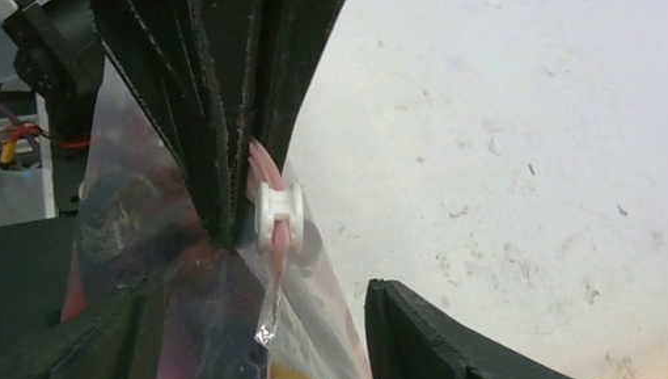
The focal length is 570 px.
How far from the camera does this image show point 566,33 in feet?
2.155

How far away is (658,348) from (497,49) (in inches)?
12.75

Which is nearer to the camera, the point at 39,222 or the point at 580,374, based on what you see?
the point at 39,222

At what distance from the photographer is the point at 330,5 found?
136 millimetres

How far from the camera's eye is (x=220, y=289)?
0.508 feet

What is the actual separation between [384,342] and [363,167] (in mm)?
406

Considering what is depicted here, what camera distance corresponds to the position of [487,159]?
55.7 cm

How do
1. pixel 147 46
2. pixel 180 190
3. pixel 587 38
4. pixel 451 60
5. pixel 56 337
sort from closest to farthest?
pixel 56 337
pixel 147 46
pixel 180 190
pixel 451 60
pixel 587 38

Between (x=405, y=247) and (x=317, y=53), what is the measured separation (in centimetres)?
36.9

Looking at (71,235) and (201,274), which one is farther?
(71,235)

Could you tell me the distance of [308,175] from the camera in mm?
510

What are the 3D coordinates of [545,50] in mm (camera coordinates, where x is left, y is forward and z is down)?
(-223, 638, -147)

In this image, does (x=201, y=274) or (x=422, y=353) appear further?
(x=201, y=274)

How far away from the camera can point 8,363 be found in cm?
8.1

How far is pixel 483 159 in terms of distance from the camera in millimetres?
556

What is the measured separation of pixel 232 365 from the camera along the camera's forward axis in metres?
0.154

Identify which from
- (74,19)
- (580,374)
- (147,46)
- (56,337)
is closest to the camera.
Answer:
(56,337)

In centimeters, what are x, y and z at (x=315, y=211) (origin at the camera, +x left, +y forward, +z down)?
(1.8, 49.5, 2.0)

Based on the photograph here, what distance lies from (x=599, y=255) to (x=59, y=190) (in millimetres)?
473

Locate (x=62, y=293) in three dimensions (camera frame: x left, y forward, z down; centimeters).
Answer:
(20.7, 41.0, 7.9)

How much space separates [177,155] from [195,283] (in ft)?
0.122

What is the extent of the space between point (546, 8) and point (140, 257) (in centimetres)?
61.5

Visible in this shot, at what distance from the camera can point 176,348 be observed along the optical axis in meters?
0.164
